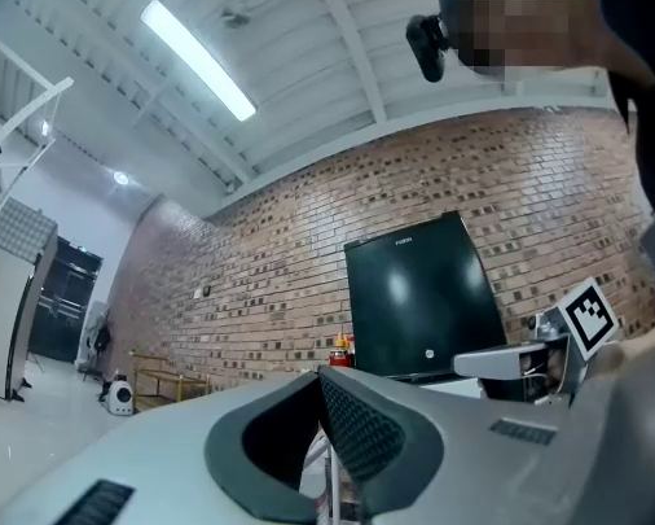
(1) How far into the scene is the spot at pixel (148,302), counting from the camera, in m?
Solution: 2.07
(2) How far into the scene is the spot at pixel (269,322), counting from the camera, in m?
Solution: 1.16
(3) How far into the scene is the spot at pixel (250,205), counting from the camera, in m?
Solution: 1.84
(4) How far into the scene is the spot at pixel (140,337), counting from the camera, in m?
Solution: 1.84
